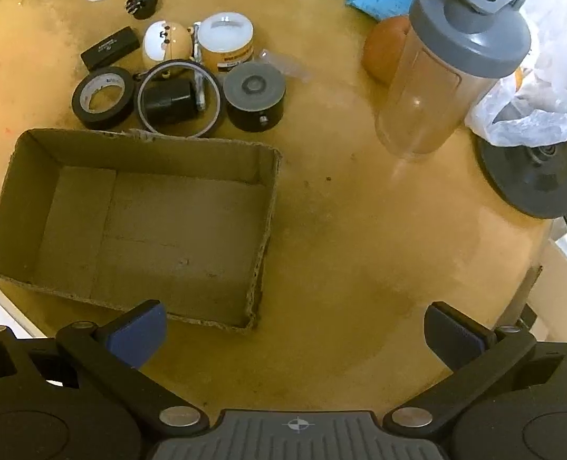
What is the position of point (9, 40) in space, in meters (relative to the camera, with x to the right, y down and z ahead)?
(-0.392, -0.260, 0.414)

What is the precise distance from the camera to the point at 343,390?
1.033 ft

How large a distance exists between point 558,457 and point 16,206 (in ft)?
1.227

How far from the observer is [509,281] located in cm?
34.5

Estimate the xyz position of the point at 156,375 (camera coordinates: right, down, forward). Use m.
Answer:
(-0.108, 0.125, 0.311)

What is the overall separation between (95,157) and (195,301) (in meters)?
0.161

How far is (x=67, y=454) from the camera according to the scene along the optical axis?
0.043 metres

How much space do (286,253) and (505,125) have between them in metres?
0.231

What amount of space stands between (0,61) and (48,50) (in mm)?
85

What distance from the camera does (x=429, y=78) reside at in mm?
264

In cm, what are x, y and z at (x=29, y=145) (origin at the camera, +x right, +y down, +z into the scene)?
(-22.9, -7.2, 29.7)

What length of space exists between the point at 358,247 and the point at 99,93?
1.050 feet

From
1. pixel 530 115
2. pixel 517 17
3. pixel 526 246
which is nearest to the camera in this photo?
pixel 517 17

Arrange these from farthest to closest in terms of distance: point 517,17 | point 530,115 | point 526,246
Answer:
point 526,246 > point 530,115 > point 517,17

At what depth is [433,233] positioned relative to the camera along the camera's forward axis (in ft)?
1.169

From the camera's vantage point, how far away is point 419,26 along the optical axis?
22.9cm

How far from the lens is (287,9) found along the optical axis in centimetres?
43.2

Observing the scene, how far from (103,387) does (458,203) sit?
14.52 inches

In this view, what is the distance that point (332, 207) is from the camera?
360 mm

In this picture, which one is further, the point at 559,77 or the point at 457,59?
the point at 559,77

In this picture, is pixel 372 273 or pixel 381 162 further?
pixel 381 162

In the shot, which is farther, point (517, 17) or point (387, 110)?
point (387, 110)

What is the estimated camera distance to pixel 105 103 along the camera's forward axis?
15.13 inches
